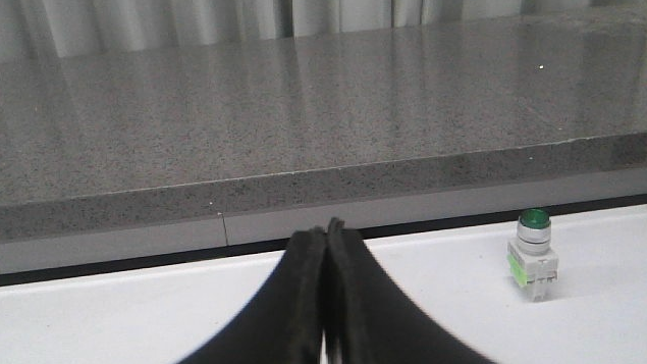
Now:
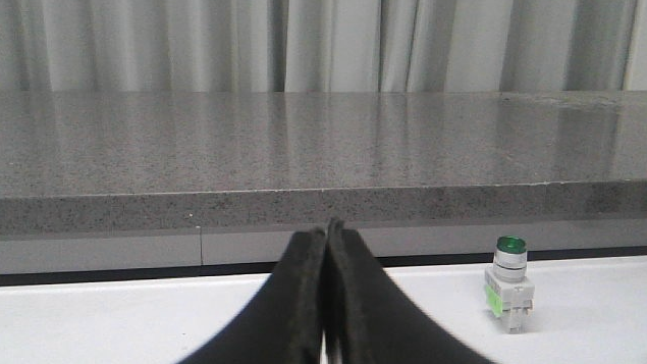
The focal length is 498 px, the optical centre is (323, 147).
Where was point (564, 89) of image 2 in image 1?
[591, 3]
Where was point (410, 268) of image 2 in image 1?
[433, 233]
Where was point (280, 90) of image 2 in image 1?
[289, 34]
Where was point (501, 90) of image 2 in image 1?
[523, 12]
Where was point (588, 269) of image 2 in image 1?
[614, 222]
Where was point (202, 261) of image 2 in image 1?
[227, 242]
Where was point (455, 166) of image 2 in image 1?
[475, 125]
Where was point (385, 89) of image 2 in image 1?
[399, 23]
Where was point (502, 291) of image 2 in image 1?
[526, 264]
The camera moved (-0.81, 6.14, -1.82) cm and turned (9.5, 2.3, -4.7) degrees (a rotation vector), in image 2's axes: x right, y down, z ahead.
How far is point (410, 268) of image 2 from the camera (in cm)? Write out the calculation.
Match in image 1: (433, 233)
Lens distortion: small
With the camera's turn undone = (433, 233) rotated by (-9.5, -2.3, 4.7) degrees = (406, 329)
Disparity in y = 329 - 268 = 61 px
Pixels from centre = 329 - 147 = 182 px
Depth = (focal length · move down - pixels from centre · move ahead) / disparity = (498 · 6.14 - 182 · (-1.82)) / 61 = (3057.72 - (-331.24)) / 61 = 3388.96 / 61 = 55.6 cm
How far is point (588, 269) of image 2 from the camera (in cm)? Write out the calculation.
Match in image 1: (614, 222)
Lens distortion: small
With the camera's turn undone = (614, 222) rotated by (-9.5, -2.3, 4.7) degrees = (589, 330)
Disparity in y = 330 - 269 = 61 px
Pixels from centre = 330 - 147 = 183 px
Depth = (focal length · move down - pixels from centre · move ahead) / disparity = (498 · 6.14 - 183 · (-1.82)) / 61 = (3057.72 - (-333.06)) / 61 = 3390.78 / 61 = 55.6 cm
